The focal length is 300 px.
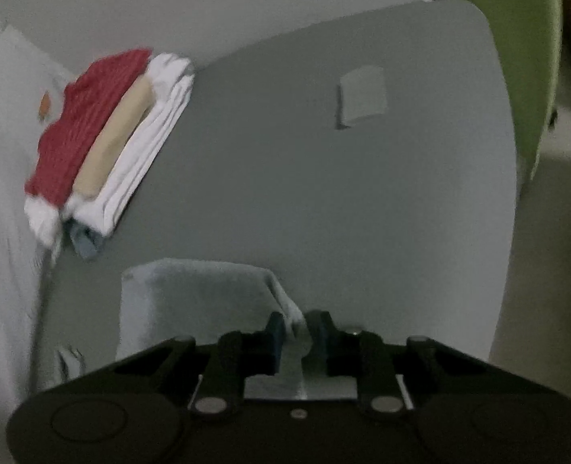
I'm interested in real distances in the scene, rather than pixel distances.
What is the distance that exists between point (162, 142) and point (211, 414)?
1.326ft

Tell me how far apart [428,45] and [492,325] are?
0.224 metres

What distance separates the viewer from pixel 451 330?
122 mm

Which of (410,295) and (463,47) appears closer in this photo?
(410,295)

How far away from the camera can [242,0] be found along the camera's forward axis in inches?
12.19

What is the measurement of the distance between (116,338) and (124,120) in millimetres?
274

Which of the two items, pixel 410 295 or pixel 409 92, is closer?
pixel 410 295

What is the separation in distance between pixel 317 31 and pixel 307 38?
0.052 ft

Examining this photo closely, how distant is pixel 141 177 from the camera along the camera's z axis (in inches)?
14.56

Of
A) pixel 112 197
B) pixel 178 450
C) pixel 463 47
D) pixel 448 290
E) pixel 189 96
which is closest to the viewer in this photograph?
pixel 178 450

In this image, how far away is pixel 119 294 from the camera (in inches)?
11.74

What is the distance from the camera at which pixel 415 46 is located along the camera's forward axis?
20.7 centimetres

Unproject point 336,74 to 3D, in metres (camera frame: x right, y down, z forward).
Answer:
(0.044, -0.143, 0.242)

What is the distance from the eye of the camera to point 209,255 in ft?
0.767

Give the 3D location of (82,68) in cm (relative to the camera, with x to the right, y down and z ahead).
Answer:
(-44.3, -35.3, 46.4)

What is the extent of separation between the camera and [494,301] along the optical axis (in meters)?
0.115

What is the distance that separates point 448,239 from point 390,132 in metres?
0.086

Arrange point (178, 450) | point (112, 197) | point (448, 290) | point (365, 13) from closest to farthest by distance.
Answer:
1. point (178, 450)
2. point (448, 290)
3. point (365, 13)
4. point (112, 197)

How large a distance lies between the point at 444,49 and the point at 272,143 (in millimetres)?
170

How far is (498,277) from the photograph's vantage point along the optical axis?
118mm

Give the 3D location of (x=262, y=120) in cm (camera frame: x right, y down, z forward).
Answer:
(-2.3, -10.5, 27.1)

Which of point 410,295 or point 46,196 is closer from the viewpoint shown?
point 410,295

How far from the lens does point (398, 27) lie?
23.0 centimetres
